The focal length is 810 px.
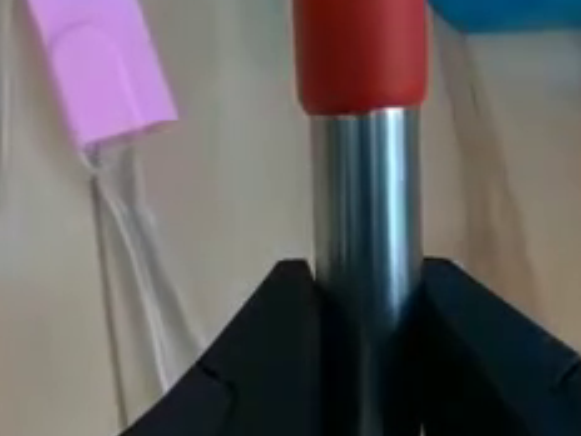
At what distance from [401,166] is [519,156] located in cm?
20.6

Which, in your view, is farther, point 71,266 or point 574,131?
point 574,131

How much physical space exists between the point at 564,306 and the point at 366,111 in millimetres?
219

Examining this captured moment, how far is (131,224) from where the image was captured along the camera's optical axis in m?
0.24

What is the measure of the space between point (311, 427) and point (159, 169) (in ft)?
0.60

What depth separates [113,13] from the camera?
243 millimetres

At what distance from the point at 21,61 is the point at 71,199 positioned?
1.71 inches

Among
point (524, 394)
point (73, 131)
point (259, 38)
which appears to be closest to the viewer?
point (524, 394)

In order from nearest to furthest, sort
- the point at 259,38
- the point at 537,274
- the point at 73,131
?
the point at 73,131, the point at 259,38, the point at 537,274

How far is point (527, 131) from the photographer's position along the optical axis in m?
0.28

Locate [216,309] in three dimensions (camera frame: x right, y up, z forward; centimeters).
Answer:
(-2.2, -2.7, 25.1)

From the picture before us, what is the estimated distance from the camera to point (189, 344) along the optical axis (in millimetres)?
248

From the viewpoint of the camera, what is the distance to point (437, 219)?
27.2 centimetres

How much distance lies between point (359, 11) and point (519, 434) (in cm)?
4.4

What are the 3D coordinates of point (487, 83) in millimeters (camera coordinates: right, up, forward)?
(68, 47, 281)

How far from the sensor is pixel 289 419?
6.7cm

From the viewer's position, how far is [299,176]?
0.26 metres

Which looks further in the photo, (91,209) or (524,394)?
(91,209)

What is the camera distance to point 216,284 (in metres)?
0.25

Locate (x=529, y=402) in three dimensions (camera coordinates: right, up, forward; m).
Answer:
(0.020, -0.015, 0.070)

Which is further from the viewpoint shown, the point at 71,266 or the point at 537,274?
the point at 537,274

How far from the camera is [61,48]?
0.779 feet

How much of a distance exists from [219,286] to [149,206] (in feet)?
0.11
